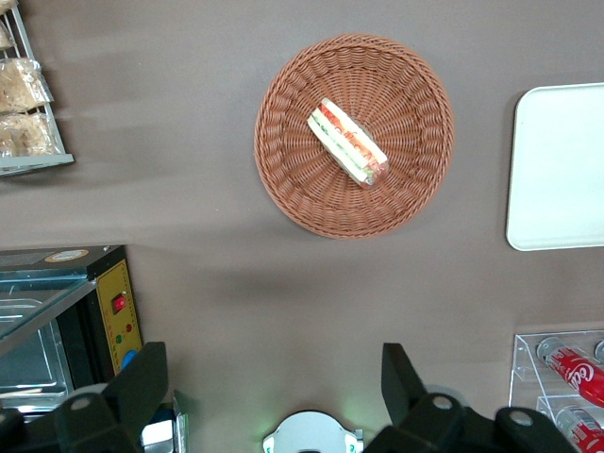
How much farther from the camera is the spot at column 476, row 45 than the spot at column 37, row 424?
approx. 17.6 in
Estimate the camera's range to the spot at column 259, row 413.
approx. 28.6 in
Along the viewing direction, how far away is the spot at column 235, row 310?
approx. 26.3 in
